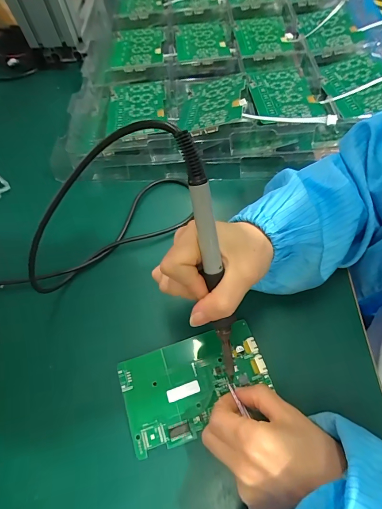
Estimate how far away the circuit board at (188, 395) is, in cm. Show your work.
Endpoints: (126, 414), (266, 364)
Actual span ≈ 13.6 cm
Apparent span = √((266 - 126)² + (414 - 364)²) = 149 px
Focal length ≈ 300 px
Depth = focal length × actual span / apparent span = 300 × 13.6 / 149 = 27.4 cm
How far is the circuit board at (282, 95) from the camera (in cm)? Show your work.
Endpoints: (255, 107), (323, 107)
Actual span ≈ 9.4 cm
Apparent span = 323 - 255 = 68 px
Depth = focal length × actual span / apparent span = 300 × 9.4 / 68 = 41.5 cm
